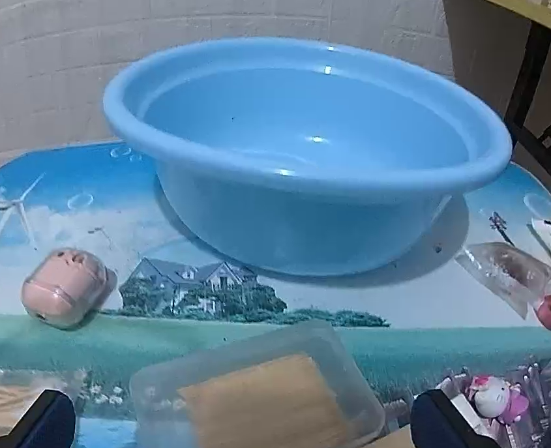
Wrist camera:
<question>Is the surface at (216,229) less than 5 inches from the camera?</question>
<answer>No</answer>
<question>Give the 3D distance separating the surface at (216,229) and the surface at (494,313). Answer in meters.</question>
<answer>About 0.18 meters</answer>
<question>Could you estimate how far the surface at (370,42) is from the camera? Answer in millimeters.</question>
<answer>About 663 millimeters</answer>
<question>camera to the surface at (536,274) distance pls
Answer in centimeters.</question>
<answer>About 22 centimeters</answer>
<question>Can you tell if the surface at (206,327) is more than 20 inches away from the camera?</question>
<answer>No</answer>
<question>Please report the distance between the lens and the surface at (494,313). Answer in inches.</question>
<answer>About 9 inches</answer>
